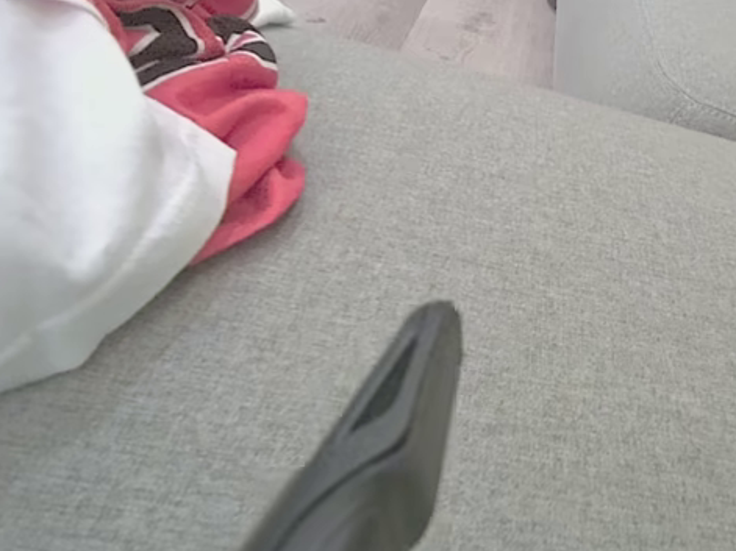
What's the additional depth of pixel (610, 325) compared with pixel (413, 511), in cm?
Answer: 15.4 centimeters
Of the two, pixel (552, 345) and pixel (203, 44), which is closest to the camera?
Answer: Pixel (552, 345)
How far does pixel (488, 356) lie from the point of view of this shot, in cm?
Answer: 22.6 centimeters
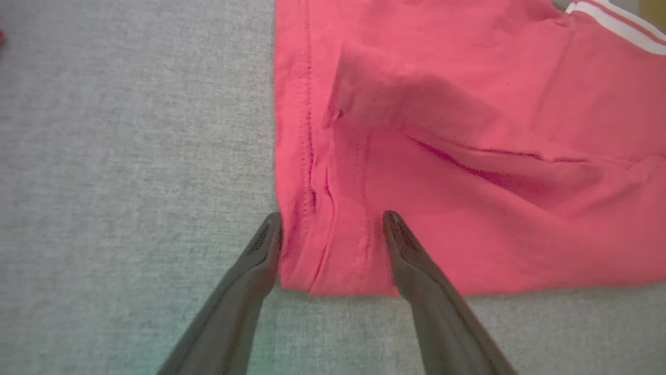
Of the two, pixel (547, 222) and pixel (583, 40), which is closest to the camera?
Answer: Pixel (547, 222)
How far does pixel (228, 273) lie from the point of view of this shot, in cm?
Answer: 7.4 centimeters
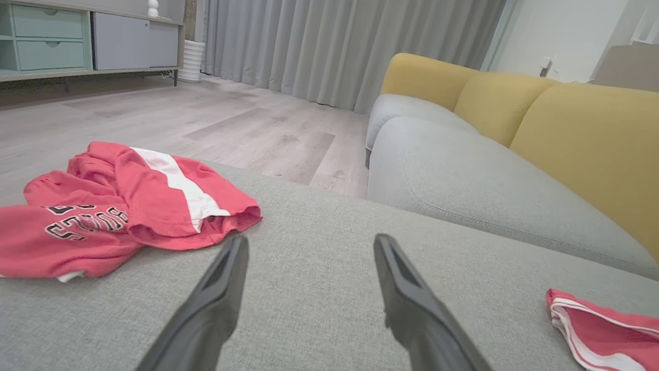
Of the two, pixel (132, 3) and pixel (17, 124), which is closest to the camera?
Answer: Pixel (17, 124)
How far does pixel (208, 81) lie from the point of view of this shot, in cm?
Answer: 345.8 centimeters
